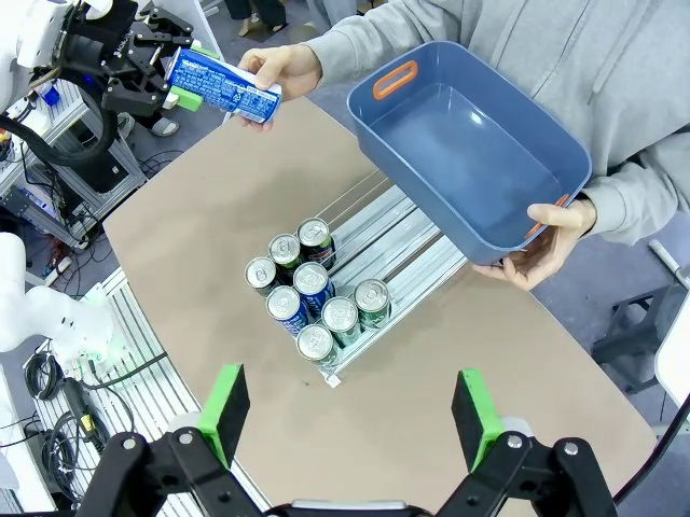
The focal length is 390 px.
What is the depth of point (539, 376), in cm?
60.6
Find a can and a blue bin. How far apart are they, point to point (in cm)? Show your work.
Can: at (286, 307), depth ~ 55.5 cm
Blue bin: at (468, 145), depth ~ 51.1 cm
Offset across the image ~ 34.6 cm
Depth offset = 55.5 - 51.1 = 4.4 cm
Straight-line distance = sqrt(offset across the image**2 + depth offset**2) = sqrt(34.6**2 + 4.4**2) = 34.9 cm
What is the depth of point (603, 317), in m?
1.479
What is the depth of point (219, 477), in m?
0.079
